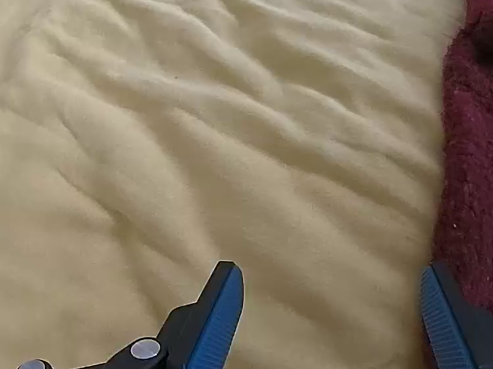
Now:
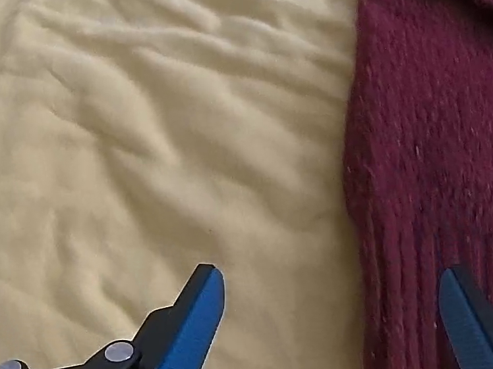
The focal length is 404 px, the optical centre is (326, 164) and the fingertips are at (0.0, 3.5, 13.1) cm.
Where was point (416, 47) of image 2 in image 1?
out of view
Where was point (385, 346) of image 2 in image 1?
out of view
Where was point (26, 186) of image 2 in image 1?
[23, 274]
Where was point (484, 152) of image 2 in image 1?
out of view
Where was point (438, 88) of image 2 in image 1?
out of view
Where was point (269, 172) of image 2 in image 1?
[338, 304]
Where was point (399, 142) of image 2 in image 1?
[489, 279]
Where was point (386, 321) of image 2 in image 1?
out of view
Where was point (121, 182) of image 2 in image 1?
[146, 288]
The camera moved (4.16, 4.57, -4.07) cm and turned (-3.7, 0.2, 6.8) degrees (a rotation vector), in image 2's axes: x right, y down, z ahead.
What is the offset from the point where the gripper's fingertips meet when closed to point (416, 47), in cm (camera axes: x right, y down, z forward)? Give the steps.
Same point in image 1: out of view, so can't triangulate
Depth ≈ 24.8 cm
Right of the camera ≈ 5.8 cm
Down from the camera ≈ -7.5 cm
From the fingertips = (right, down, depth) - fingertips = (5.8, -7.5, 24.8) - (0.0, 3.5, 13.1) = (5.8, -11.0, 11.7) cm
Would closing now pinch that exact spot? no
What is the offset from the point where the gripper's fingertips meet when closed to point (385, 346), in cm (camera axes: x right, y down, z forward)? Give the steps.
Same point in image 1: out of view, so can't triangulate
Depth ≈ 16.6 cm
Right of the camera ≈ 2.6 cm
Down from the camera ≈ 8.2 cm
From the fingertips = (right, down, depth) - fingertips = (2.6, 8.2, 16.6) - (0.0, 3.5, 13.1) = (2.6, 4.7, 3.5) cm
Would closing now pinch that exact spot? no
